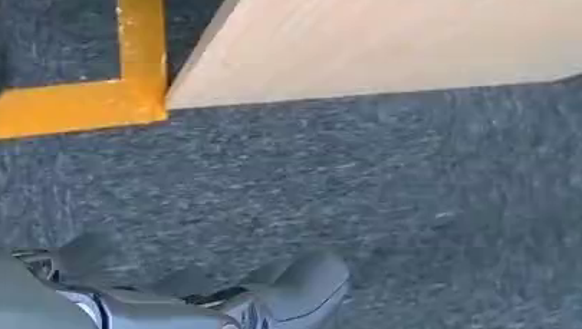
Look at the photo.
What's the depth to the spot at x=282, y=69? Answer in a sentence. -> The image puts the spot at x=282, y=69 at a depth of 603 mm.
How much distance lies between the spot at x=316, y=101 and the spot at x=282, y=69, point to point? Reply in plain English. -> Straight-line distance, the spot at x=316, y=101 to the spot at x=282, y=69: 233 mm.
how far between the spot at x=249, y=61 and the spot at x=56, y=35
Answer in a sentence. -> In the real scene, the spot at x=249, y=61 and the spot at x=56, y=35 are separated by 320 mm, point to point.
